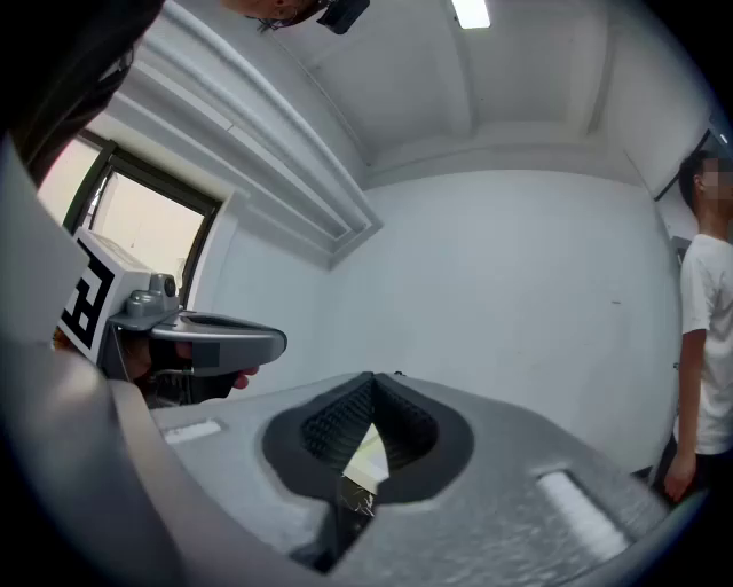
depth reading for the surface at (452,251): 117.1 centimetres
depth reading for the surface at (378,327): 129.7 centimetres
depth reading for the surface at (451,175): 131.5 centimetres
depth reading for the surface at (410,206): 142.9 centimetres
